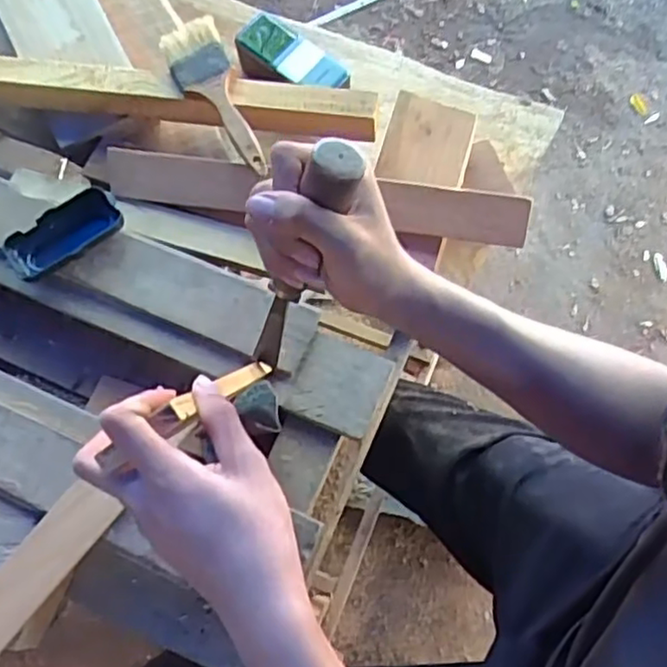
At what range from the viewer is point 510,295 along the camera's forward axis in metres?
1.35

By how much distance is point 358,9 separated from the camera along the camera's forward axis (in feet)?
4.92

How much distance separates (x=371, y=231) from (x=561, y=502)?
37.2 centimetres

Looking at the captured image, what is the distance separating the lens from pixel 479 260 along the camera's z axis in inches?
27.22

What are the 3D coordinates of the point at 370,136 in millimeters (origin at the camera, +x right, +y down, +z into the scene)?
(37, -196, 663)

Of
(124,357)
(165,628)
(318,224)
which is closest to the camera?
(318,224)

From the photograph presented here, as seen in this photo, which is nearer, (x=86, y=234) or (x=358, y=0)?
(x=86, y=234)

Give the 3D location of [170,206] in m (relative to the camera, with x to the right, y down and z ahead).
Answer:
(-0.165, -0.129, 0.677)

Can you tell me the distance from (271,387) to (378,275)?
24.1 cm

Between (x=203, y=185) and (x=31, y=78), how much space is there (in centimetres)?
20.7

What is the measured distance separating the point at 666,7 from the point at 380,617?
1.38m

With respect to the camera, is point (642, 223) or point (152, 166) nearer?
point (152, 166)

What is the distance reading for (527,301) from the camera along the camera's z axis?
1335mm

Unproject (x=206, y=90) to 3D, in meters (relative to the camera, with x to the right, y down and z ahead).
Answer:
(-0.124, -0.236, 0.647)

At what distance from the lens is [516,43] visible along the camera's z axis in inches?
56.58

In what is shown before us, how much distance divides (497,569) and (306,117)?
47.3 centimetres

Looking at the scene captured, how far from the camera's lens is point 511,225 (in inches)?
24.16

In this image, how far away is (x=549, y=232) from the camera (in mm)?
1348

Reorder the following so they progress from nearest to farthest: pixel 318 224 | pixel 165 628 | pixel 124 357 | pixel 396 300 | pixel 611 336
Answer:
pixel 318 224
pixel 396 300
pixel 165 628
pixel 124 357
pixel 611 336

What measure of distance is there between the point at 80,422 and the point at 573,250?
3.431ft

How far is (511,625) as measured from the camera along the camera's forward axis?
0.60 meters

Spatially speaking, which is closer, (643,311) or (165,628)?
(165,628)

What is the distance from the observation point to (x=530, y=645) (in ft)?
1.83
